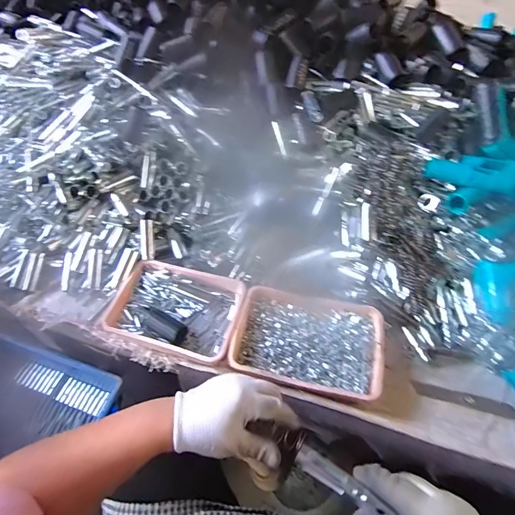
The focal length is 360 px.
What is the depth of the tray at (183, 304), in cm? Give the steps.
Opposite edges: (117, 292), (233, 326)
Real size ≈ 19.3 cm
Apparent size = √((233 - 117)² + (326 - 292)²) = 121 px
Distance from the camera = focal length · real size / apparent size = 360 · 19.3 / 121 = 57.4 cm
